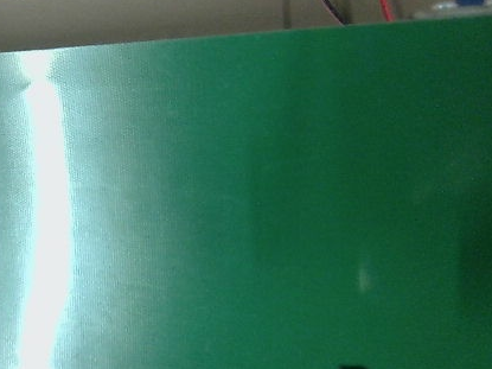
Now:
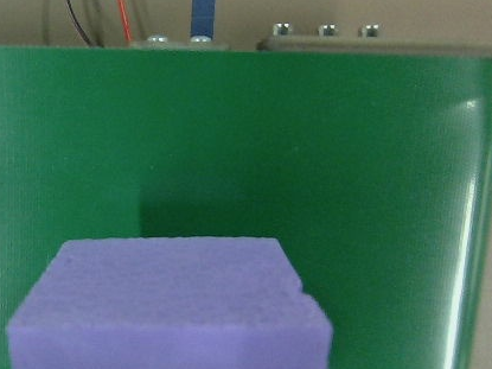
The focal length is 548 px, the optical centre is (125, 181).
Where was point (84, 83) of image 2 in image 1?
[364, 61]
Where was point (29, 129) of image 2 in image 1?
[301, 114]
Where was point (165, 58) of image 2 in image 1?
[461, 25]
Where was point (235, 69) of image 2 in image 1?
out of view
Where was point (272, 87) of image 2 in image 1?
out of view
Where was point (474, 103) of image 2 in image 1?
out of view
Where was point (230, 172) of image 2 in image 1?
out of view
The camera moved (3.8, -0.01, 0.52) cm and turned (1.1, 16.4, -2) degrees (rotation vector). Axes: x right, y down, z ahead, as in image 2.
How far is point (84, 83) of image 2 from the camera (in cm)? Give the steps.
Match in image 1: (364, 61)
Lens distortion: small
With the camera's turn undone = (364, 61) rotated by (-1.1, -16.4, 2) degrees = (197, 86)
Shift in x = 197 − 84 = 113 px
Pixels from centre = 197 − 125 = 72 px
Depth = (focal length × move right − pixels from centre × move ahead) / shift = (548 × 3.8 − 72 × 0.52) / 113 = (2082.4 − 37.44) / 113 = 2044.96 / 113 = 18.1 cm
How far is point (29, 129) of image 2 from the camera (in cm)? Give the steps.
Match in image 1: (301, 114)
Lens distortion: small
With the camera's turn undone = (301, 114) rotated by (-1.1, -16.4, 2) degrees = (140, 131)
Shift in x = 140 − 29 = 111 px
Pixels from centre = 140 − 125 = 15 px
Depth = (focal length × move right − pixels from centre × move ahead) / shift = (548 × 3.8 − 15 × 0.52) / 111 = (2082.4 − 7.8) / 111 = 2074.6 / 111 = 18.7 cm
